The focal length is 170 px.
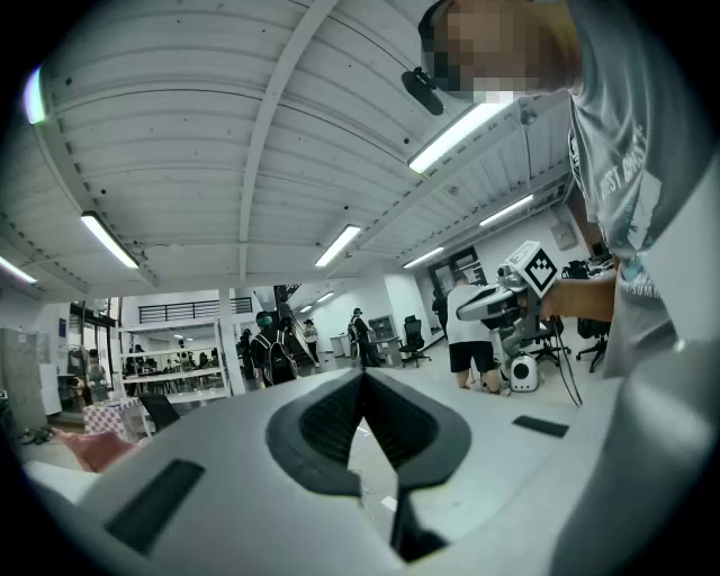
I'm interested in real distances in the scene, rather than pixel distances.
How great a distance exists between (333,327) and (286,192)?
4860mm

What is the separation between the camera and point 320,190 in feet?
5.816

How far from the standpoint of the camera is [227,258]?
95.87 inches

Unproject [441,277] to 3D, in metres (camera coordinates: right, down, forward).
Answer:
(2.499, -0.326, 5.078)

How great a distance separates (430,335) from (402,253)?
2536 millimetres

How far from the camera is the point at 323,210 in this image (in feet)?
6.983

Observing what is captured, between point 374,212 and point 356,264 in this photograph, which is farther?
point 356,264

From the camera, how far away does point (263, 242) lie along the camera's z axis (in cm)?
229.5

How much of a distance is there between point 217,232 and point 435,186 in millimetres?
2902

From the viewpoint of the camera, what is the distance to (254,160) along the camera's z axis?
1.011 meters

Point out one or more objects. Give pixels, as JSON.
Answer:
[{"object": "ceiling", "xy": [224, 123]}]

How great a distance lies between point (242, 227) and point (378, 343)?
3.595 metres

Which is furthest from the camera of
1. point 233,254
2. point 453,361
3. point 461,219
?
point 461,219

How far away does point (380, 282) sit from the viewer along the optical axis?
4387mm

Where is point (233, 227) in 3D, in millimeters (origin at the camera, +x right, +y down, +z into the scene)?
(-1673, -780, 1845)

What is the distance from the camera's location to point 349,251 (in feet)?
9.786

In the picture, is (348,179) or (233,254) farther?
(233,254)

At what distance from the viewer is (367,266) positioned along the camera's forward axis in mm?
4679
